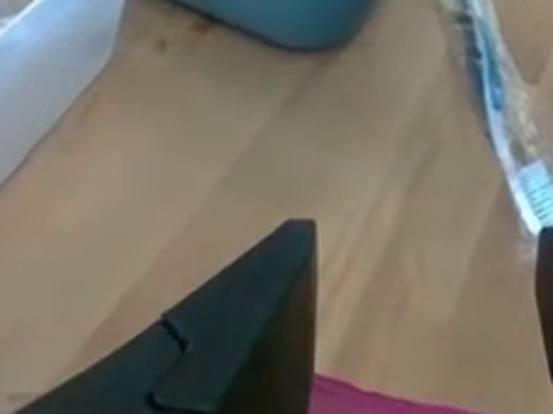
Question: Based on this photo, what's the distance between the spot at (x=366, y=327) and the spot at (x=549, y=15)? (in m)
Answer: 0.225 m

Question: How far is the spot at (x=386, y=230) from the spot at (x=242, y=159)? (in m)
Answer: 0.057 m

Question: Okay, the spot at (x=198, y=249) versus the spot at (x=549, y=15): which one's closer to the camera?
Answer: the spot at (x=198, y=249)

